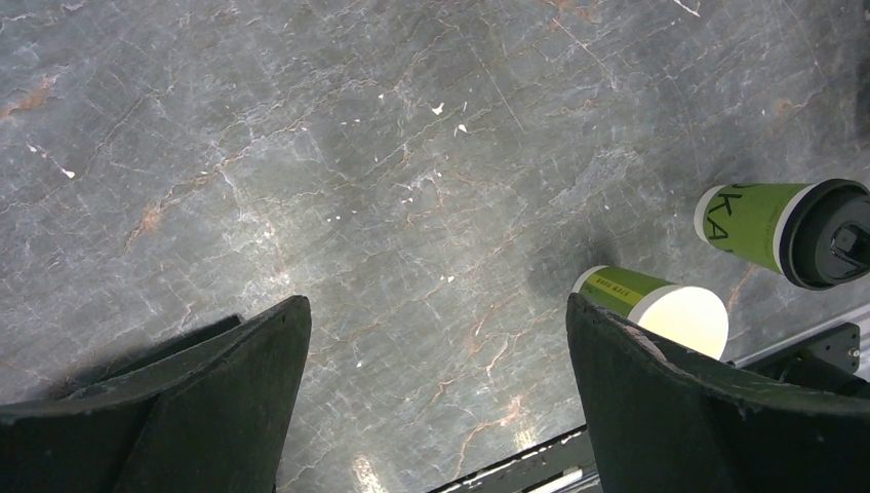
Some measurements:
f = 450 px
Input: If the image were rotated 180 degrees in its own plane, which side of the cup would the lid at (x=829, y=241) be on, left or right?
Output: left
Input: If you number the objects in this photo along a horizontal line so that the lid gets a smaller number than the cup, do you start counting from the right or left?
Output: right
